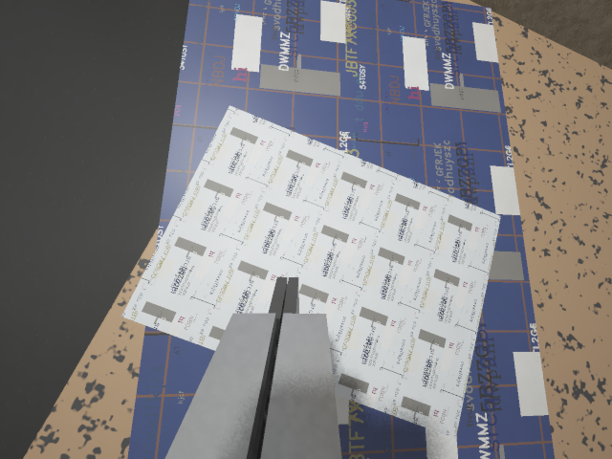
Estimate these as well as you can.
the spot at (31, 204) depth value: 0.99 m
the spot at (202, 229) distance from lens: 0.21 m
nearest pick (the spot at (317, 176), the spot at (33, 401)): The spot at (317, 176)
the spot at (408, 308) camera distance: 0.22 m
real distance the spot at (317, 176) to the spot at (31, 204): 1.37 m
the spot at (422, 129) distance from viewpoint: 0.25 m
